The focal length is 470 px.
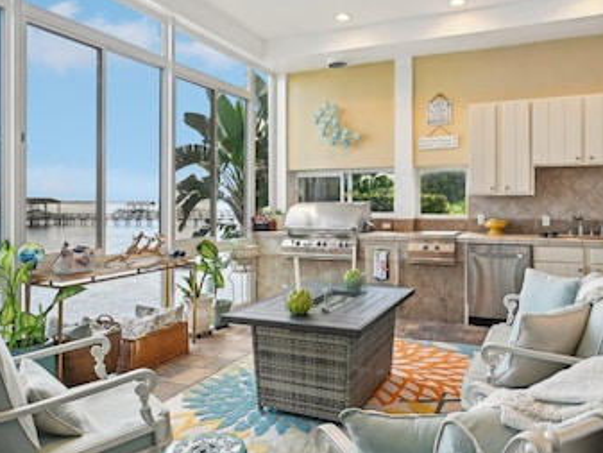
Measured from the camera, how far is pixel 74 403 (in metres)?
2.12

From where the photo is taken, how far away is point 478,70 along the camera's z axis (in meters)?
5.21

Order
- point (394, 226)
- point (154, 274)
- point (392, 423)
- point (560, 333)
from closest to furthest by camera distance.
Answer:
point (392, 423) → point (560, 333) → point (154, 274) → point (394, 226)

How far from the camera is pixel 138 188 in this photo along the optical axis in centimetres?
439

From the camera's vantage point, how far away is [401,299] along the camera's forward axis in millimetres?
3252

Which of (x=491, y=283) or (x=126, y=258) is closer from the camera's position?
(x=126, y=258)

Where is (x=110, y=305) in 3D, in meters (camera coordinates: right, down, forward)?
(-1.65, 0.68, 4.27)

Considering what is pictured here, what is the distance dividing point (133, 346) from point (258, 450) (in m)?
1.53

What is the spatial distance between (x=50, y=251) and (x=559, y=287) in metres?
3.37

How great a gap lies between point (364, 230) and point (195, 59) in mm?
2646

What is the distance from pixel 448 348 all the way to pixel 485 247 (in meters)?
1.24

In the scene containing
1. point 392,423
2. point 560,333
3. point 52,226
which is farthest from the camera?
point 52,226

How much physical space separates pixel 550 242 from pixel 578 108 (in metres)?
1.41

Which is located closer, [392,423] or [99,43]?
[392,423]

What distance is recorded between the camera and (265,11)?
192 inches

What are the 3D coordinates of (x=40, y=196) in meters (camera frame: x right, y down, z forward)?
(-1.86, -0.23, 3.50)

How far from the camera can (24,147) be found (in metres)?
3.32

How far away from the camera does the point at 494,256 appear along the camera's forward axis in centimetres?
466

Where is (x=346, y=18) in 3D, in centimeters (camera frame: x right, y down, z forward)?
(50, -227, 499)

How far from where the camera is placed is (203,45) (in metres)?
5.12

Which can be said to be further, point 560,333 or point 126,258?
point 126,258

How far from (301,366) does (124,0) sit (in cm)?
339

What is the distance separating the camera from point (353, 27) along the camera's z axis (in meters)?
5.26
